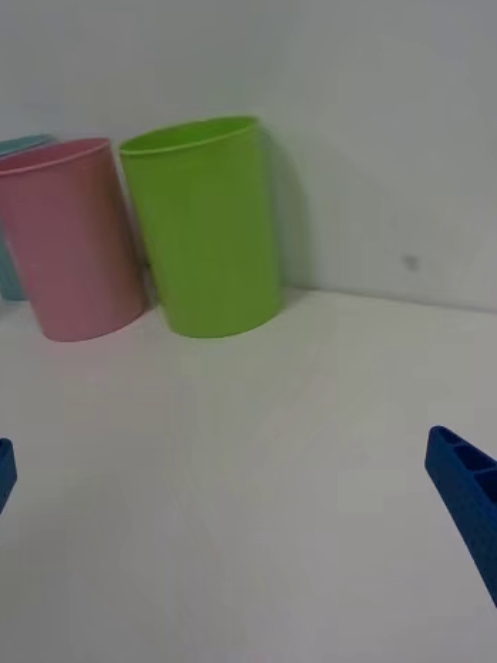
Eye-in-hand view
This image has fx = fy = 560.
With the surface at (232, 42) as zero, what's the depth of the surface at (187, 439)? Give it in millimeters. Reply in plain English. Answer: -77 mm.
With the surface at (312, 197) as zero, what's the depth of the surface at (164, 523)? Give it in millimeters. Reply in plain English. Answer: -201 mm.
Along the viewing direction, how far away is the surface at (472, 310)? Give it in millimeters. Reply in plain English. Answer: Around 578 mm.
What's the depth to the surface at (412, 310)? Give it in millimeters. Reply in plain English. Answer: That's 606 mm.
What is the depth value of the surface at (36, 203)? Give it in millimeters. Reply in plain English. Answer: 592 mm, roughly.
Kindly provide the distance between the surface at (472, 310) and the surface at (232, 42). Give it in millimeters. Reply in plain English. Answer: roughly 372 mm
